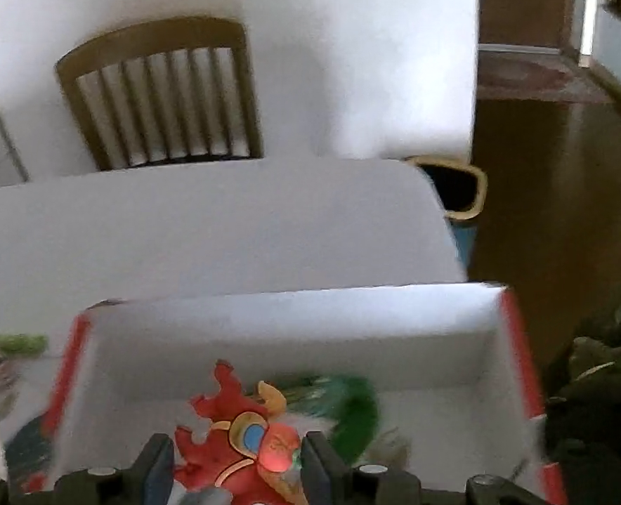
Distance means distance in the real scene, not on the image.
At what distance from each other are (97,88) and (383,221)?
872 mm

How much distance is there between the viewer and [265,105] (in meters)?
1.238

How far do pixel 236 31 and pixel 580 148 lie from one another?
148.6 centimetres

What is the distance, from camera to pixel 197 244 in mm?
517

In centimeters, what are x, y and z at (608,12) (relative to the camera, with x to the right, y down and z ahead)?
(157.6, -127.1, 217.3)

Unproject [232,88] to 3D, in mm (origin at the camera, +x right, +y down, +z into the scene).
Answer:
(-170, -384, 1158)

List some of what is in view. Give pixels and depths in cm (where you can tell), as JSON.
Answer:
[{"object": "red fish-shaped toy", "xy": [242, 457], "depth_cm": 12.0}, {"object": "wooden chair", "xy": [165, 92], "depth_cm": 111.3}, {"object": "patterned round mat", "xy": [31, 450]}]

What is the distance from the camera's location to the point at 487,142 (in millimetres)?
1962

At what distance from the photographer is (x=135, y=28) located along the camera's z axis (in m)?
1.012

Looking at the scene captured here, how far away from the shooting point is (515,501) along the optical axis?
0.076 meters

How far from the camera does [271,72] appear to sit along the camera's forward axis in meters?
1.188

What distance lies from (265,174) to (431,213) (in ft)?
0.638

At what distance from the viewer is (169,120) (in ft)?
3.779

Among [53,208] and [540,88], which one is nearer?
[53,208]

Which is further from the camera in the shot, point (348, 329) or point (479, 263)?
point (479, 263)

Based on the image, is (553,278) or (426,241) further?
(553,278)

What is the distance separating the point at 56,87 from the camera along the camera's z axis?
113.8 centimetres

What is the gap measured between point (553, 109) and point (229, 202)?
6.704 ft
